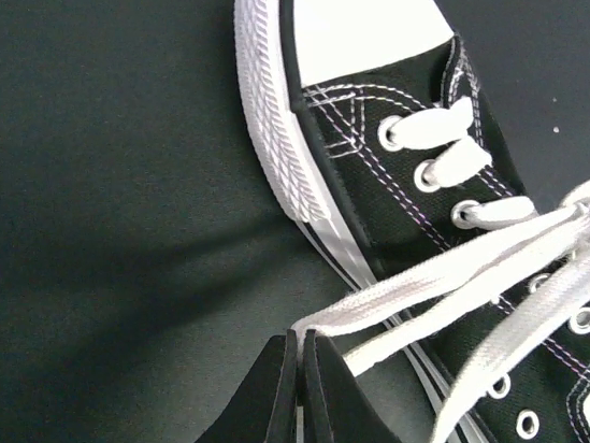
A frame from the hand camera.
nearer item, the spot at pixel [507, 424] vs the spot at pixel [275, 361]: the spot at pixel [275, 361]
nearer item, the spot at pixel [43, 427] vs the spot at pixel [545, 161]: the spot at pixel [43, 427]
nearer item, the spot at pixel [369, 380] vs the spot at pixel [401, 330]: the spot at pixel [401, 330]
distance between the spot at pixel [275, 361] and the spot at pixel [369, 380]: 8cm
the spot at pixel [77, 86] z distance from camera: 11cm
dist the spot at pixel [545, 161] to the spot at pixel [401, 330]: 16cm
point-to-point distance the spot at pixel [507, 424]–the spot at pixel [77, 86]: 16cm
